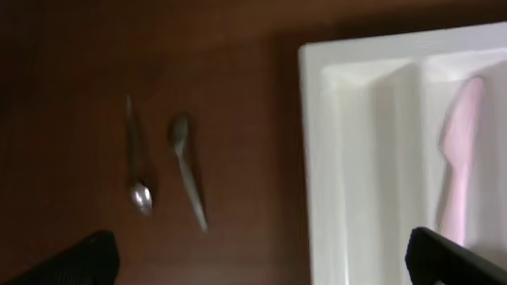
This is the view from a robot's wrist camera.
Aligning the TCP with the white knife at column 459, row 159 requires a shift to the right.
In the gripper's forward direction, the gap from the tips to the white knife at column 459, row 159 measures 167 mm.
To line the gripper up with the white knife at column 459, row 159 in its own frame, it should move 176 mm right and 67 mm down.
